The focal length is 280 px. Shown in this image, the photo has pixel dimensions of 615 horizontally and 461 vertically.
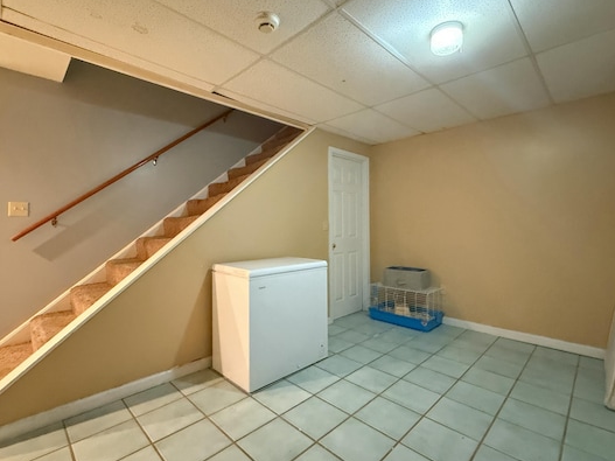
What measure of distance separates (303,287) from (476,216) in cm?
224

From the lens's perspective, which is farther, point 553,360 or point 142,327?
point 553,360

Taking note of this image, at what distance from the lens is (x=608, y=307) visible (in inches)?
100

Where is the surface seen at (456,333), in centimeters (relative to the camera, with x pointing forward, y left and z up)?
(324, -170, -116)

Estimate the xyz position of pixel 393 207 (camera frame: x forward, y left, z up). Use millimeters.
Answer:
(3917, -1211, 336)

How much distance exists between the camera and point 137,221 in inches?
121

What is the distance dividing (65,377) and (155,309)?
0.62 m

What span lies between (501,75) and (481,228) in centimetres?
166

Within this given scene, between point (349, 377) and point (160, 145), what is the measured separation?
122 inches

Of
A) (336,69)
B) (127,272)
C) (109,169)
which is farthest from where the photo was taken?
(109,169)

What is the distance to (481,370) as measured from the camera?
95.3 inches

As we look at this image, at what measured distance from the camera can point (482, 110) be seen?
9.26ft

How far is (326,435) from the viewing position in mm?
1692

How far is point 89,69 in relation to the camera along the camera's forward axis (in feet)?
9.03

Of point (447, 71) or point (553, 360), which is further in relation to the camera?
point (553, 360)

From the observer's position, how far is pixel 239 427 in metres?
1.77

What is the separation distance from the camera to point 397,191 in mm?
3874

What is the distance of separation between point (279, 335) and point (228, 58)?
2.09m

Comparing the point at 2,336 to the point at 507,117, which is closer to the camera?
the point at 2,336

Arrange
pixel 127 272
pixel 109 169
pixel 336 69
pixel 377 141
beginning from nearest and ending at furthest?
pixel 336 69 → pixel 127 272 → pixel 109 169 → pixel 377 141

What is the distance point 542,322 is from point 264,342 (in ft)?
9.16

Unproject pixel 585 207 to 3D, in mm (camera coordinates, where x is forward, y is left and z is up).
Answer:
(2598, -2586, 223)

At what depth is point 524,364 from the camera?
98.8 inches
